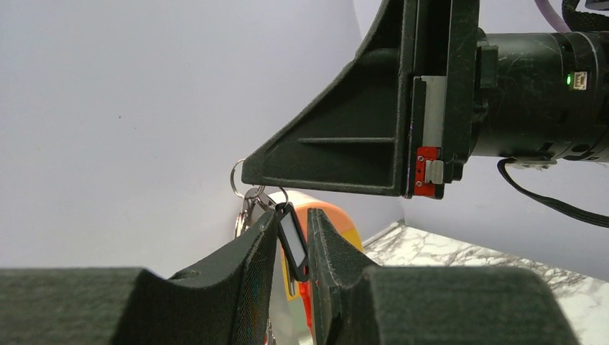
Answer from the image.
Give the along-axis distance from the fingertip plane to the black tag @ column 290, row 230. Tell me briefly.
The black tag @ column 290, row 230: 6 millimetres.
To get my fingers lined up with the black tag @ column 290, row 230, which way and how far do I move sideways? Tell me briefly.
Looks like 2 millimetres left.
